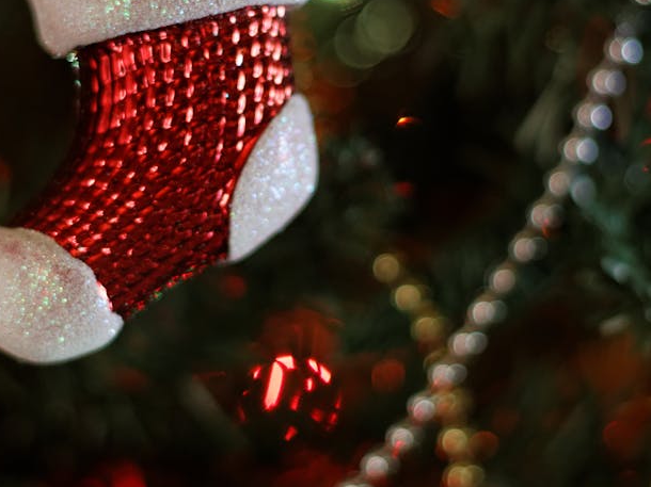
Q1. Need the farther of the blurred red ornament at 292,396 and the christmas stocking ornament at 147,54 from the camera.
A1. the blurred red ornament

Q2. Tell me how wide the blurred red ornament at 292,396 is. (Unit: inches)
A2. 0.9 in

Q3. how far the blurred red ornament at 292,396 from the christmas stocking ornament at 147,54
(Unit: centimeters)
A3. 10.9 cm

